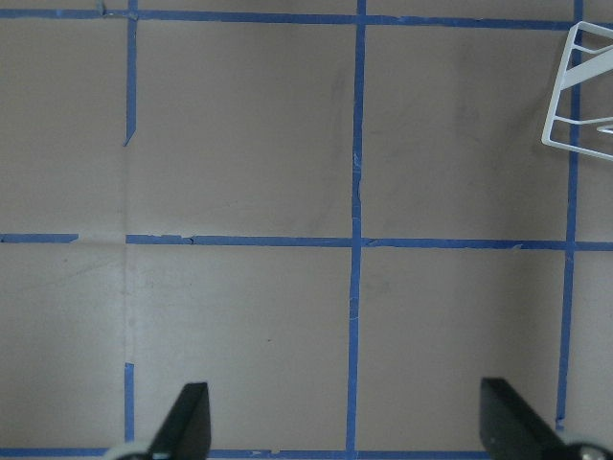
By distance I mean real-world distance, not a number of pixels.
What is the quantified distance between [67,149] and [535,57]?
0.516 m

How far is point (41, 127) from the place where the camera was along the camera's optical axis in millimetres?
476

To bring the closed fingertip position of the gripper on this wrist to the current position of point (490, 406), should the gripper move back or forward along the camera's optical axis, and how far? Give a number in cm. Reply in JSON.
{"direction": "back", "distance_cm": 2.4}

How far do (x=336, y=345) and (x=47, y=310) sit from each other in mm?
320

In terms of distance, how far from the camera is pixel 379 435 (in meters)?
0.501

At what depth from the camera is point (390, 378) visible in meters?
0.498

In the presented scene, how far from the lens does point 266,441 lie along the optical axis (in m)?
0.499

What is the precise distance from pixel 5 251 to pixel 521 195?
0.568m

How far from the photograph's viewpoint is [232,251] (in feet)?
1.598

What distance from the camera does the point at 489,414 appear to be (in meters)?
0.137

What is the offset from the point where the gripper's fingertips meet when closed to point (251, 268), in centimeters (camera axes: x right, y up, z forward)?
(-7.4, 1.5, 32.8)

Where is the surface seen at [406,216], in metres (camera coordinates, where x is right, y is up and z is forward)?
(0.108, 0.015, 0.489)

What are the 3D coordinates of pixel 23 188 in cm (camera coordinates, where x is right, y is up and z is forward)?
(-30.8, 4.5, 47.9)

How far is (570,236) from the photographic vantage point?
493 millimetres

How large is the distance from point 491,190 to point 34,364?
540mm

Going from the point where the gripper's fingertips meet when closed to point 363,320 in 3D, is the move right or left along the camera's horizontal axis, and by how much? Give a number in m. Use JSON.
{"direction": "right", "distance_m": 0.049}

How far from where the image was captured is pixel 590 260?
49.5cm

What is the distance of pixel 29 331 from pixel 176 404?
1.481 feet

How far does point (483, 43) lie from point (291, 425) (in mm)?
469

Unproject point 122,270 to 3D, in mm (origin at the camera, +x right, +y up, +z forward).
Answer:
(-203, -44, 486)

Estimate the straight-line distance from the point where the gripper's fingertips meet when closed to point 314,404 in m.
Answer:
0.364

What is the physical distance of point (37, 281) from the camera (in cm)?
48.5
